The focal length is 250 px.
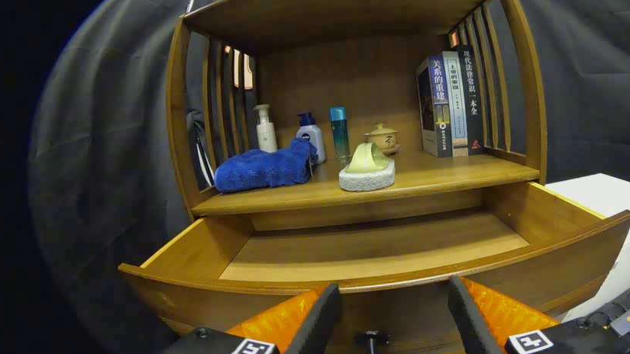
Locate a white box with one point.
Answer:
(619, 206)

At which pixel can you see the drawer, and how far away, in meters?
(382,259), 0.333 meters

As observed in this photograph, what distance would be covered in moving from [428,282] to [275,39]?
635mm

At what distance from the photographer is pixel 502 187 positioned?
1.071 feet

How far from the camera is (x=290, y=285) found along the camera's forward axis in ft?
0.47

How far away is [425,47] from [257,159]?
53.5 centimetres

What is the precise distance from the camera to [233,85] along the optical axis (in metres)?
0.51

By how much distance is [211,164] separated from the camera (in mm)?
447

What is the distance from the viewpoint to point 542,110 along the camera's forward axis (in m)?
0.22

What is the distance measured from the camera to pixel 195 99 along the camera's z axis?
107.9 centimetres

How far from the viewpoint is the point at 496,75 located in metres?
0.32

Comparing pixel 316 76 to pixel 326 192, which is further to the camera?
pixel 316 76

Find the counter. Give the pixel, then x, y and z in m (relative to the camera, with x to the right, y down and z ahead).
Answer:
(444, 177), at (0.174, 0.000, 0.309)

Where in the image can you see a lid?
(379, 131)

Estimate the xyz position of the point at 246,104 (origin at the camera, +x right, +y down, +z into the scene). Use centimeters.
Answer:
(-18.1, -20.3, 58.8)

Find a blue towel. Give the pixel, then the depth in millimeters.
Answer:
(266, 167), 402 millimeters

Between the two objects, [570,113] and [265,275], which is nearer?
[265,275]

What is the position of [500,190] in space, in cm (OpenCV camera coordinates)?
(30.7, 2.4, 33.6)

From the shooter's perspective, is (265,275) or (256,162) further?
(256,162)

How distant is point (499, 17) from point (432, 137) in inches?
35.33

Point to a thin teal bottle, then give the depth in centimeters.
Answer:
(340,132), 57.3 centimeters

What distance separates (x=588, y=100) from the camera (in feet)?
1.74

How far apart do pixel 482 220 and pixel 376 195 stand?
0.23 m
